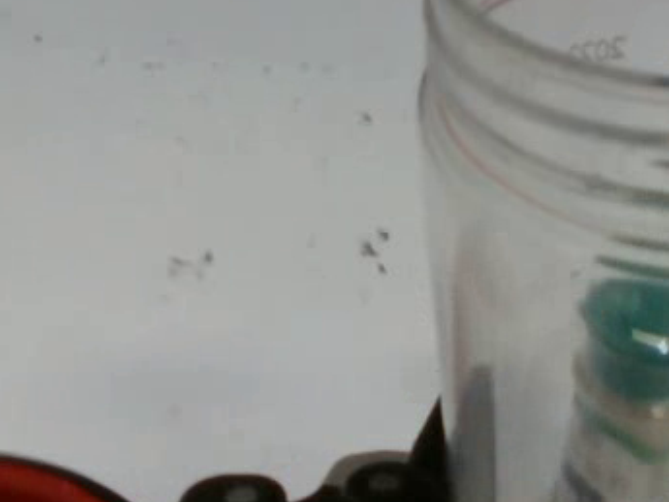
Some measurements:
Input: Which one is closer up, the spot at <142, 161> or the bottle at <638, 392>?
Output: The bottle at <638, 392>.
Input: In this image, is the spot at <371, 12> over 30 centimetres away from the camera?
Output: Yes.
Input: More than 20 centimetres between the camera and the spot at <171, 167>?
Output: Yes.
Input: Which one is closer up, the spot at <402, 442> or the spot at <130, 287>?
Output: The spot at <402, 442>.
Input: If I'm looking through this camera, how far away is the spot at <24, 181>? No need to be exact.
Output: Approximately 51 centimetres.
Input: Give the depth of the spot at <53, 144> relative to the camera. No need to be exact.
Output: Approximately 53 centimetres.
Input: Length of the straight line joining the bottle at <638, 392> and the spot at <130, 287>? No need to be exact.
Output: Approximately 35 centimetres.
